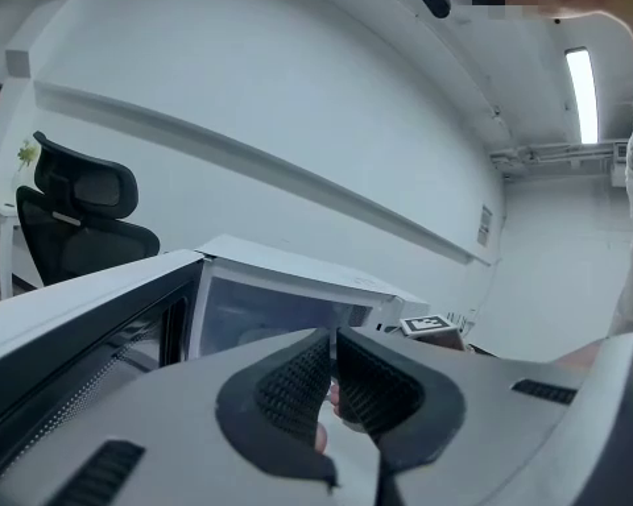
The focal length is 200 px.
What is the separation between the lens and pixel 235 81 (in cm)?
95.9

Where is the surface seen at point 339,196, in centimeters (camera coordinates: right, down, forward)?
(18.2, -44.7, 153.5)

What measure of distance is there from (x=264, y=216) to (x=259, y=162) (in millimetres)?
378

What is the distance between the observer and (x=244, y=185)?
1.262m

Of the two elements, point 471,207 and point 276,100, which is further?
point 471,207

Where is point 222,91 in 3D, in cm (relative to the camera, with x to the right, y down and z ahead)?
(-60.7, -98.2, 94.9)

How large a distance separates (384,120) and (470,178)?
4.887 ft

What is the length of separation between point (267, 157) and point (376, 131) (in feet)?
2.976

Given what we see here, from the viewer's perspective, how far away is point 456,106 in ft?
5.510

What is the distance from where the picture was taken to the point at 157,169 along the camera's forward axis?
1.029 metres

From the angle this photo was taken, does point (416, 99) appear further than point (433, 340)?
Yes

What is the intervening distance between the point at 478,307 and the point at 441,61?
11.560 feet

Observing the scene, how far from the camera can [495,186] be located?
7.502 feet

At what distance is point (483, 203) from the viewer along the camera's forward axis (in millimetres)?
2173

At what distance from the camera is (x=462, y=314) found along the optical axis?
8.333 feet

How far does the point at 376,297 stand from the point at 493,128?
3000mm

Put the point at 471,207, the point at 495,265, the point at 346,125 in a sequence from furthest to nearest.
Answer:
the point at 495,265 > the point at 471,207 > the point at 346,125

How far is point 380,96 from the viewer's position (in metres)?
1.339

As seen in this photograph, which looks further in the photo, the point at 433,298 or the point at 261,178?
the point at 433,298

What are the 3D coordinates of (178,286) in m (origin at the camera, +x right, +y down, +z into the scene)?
(-0.143, 0.037, 0.187)

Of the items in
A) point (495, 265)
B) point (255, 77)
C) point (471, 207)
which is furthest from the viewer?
point (495, 265)

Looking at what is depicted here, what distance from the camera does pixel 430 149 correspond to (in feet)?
5.374

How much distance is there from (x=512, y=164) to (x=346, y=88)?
9.164ft
